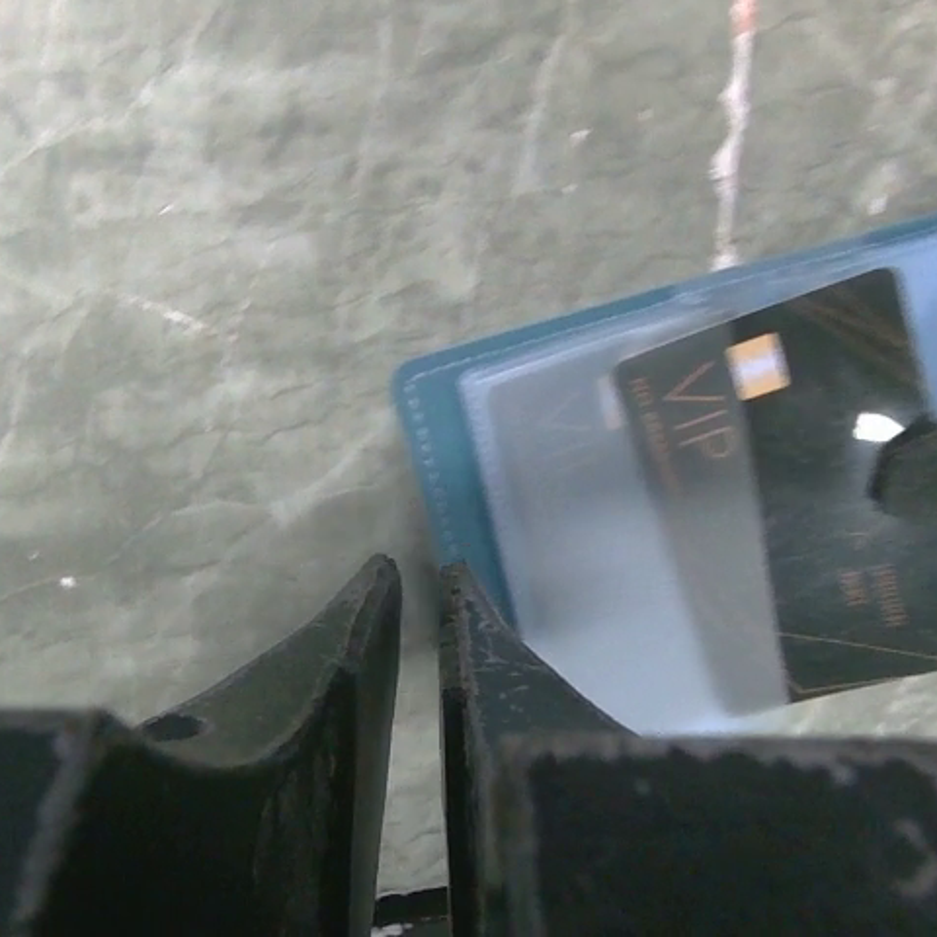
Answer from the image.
Measured against the claw, the dark credit card near x=768, y=401 lies right.
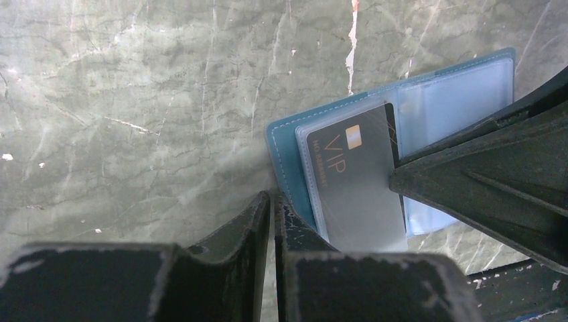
Measured against the claw, the card holder near x=443, y=100 lies right.
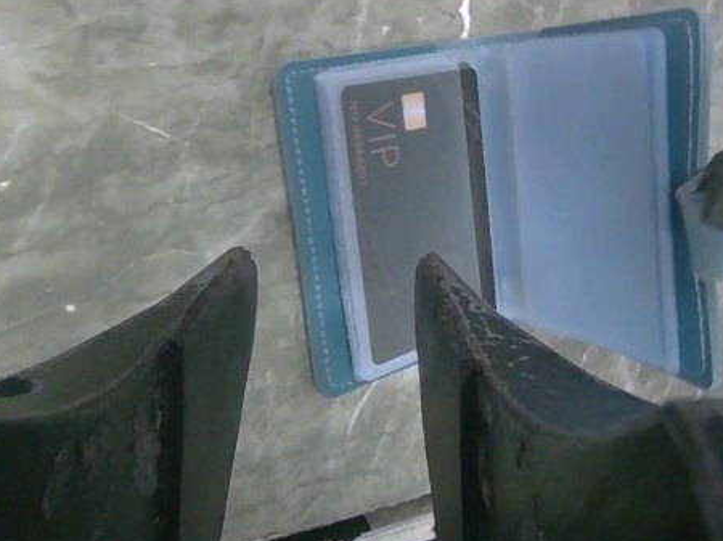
Measured against the claw, the dark credit card near x=413, y=132 lies right.
